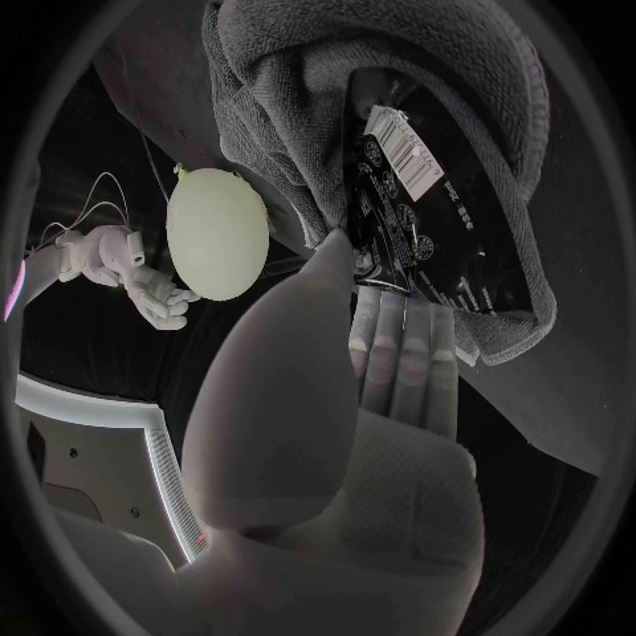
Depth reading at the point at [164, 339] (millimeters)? 1075
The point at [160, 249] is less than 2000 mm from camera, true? Yes.
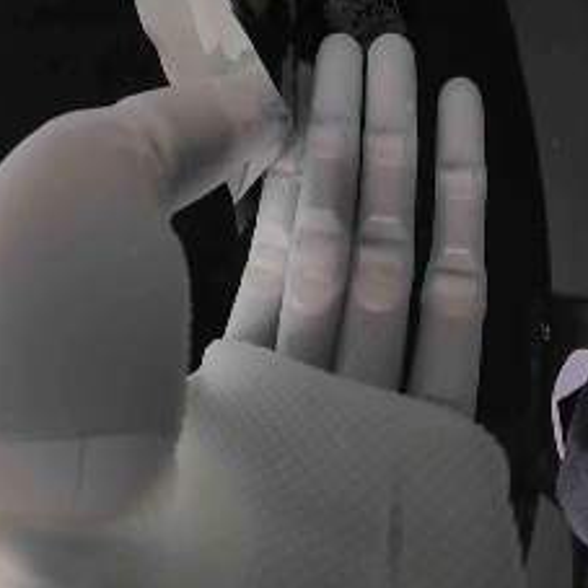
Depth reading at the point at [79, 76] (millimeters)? 527
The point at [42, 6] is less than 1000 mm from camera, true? Yes.
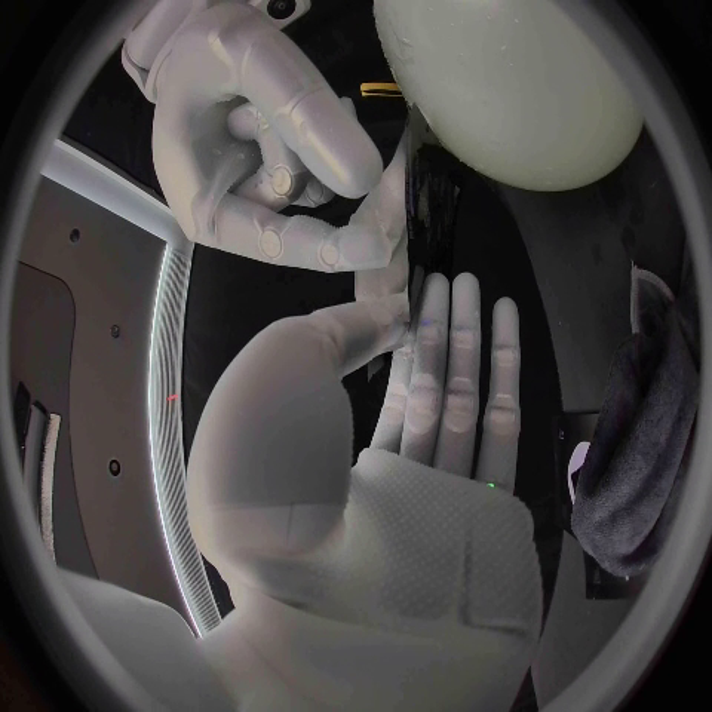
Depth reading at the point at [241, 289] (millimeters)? 796
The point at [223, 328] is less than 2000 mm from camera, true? Yes.
